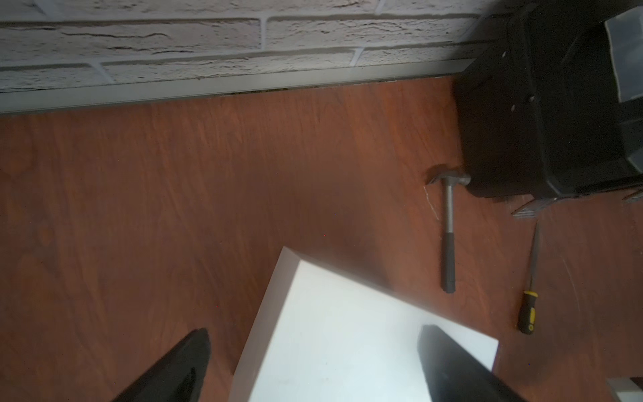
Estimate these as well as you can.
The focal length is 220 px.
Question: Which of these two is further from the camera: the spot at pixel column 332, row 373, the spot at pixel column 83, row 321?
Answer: the spot at pixel column 83, row 321

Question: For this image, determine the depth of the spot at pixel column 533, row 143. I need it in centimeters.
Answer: around 25.6 centimetres

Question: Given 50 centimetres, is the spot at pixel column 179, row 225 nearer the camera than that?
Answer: yes

